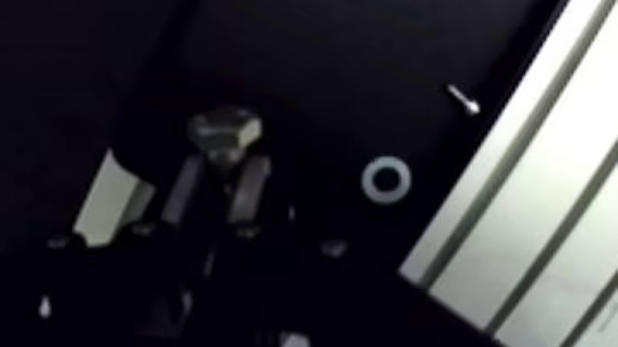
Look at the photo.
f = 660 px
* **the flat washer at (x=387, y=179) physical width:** 2.4 centimeters
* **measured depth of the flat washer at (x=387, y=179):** 31.5 centimeters
